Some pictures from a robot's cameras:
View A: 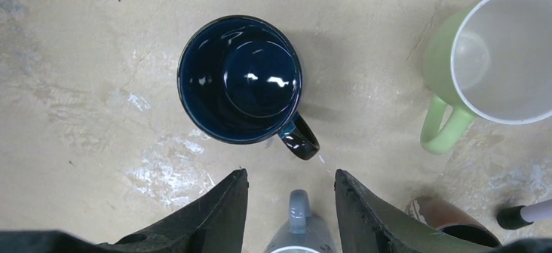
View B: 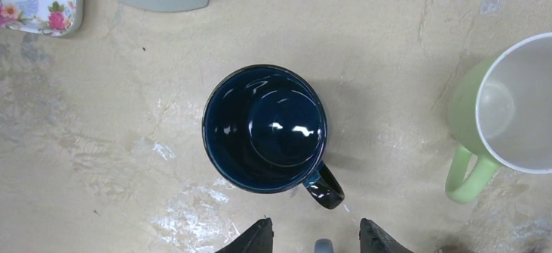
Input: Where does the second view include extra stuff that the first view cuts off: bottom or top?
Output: top
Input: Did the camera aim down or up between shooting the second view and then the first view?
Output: down
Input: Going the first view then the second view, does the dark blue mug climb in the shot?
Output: no
